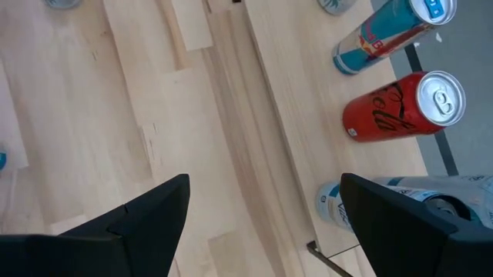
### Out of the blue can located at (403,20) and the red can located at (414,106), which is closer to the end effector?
The red can

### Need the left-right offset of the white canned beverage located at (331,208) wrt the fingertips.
9 centimeters right

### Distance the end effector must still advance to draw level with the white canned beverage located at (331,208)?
15 centimeters

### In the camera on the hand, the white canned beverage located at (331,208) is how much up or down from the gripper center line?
12 centimeters down

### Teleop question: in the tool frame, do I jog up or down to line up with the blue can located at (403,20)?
Up

